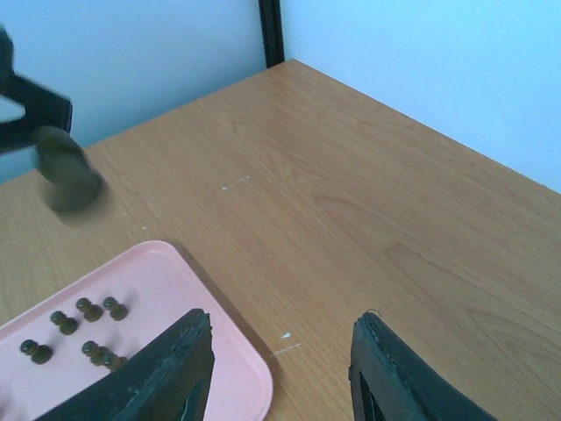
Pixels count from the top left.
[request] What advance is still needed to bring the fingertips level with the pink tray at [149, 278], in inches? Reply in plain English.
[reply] In the gripper's forward direction, the gap from the tips to the pink tray at [149, 278] measures 8.4 in.
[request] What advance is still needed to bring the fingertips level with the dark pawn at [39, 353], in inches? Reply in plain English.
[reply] In the gripper's forward direction, the gap from the tips to the dark pawn at [39, 353] measures 5.5 in.
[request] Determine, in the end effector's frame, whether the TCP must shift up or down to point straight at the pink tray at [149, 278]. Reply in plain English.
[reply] For pointing at the pink tray at [149, 278], the required vertical shift in the end effector's frame is down.
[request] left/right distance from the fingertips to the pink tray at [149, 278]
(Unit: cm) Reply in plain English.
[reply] The sideways correction needed to align the end effector with the pink tray at [149, 278] is 14.1 cm left.
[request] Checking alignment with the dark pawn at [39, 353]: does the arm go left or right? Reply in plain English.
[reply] With the gripper as reference, the dark pawn at [39, 353] sits to the left.
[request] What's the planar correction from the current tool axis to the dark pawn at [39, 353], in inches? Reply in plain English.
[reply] The sideways and vertical offset from the gripper's axis to the dark pawn at [39, 353] is 8.5 in left and 6.7 in down.
